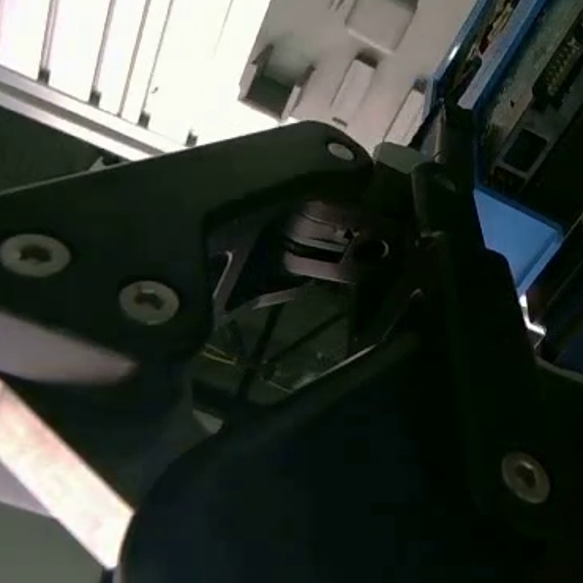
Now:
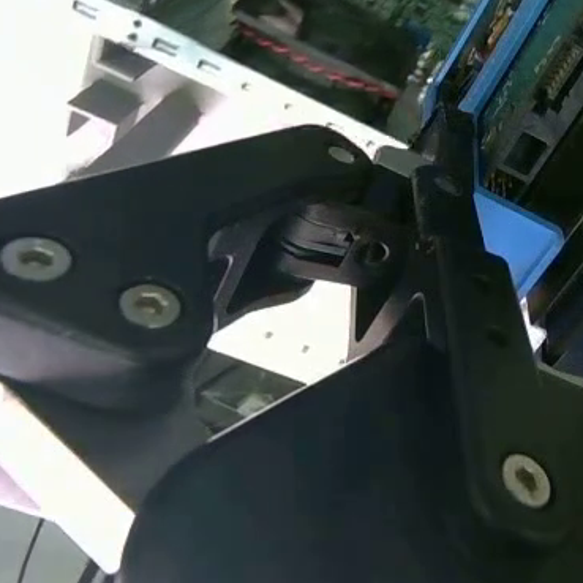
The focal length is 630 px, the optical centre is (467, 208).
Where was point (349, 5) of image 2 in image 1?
out of view
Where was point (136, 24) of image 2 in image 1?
out of view
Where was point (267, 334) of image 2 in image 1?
hidden
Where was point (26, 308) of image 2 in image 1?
on the gripper
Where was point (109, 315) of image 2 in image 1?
on the gripper
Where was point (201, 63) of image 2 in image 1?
out of view
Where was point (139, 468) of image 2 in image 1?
on the gripper
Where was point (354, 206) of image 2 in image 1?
on the gripper
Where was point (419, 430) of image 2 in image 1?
on the gripper
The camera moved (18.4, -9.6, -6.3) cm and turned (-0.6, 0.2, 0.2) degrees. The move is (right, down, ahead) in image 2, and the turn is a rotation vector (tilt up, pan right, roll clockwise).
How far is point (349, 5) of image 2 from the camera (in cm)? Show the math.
In image 1: out of view, so can't triangulate
Depth ~ 37.8 cm
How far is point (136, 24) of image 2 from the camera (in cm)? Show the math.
In image 1: out of view, so can't triangulate
Depth ~ 29.1 cm
